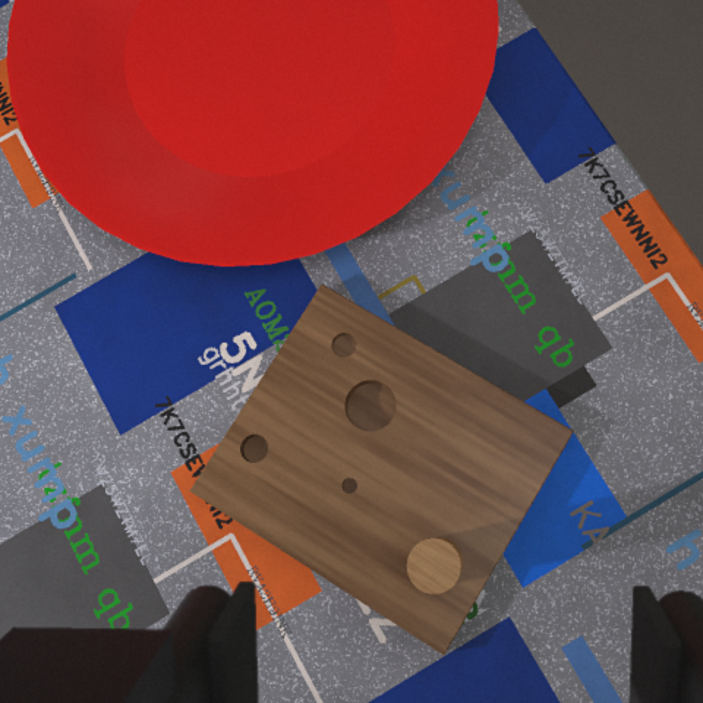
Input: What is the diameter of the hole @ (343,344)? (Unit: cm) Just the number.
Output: 1.1
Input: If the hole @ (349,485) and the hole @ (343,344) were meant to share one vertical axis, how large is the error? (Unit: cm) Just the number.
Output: 6.2
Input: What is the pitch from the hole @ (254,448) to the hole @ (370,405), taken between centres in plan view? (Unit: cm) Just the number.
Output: 5.4
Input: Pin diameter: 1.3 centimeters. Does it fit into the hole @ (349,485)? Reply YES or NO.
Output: NO
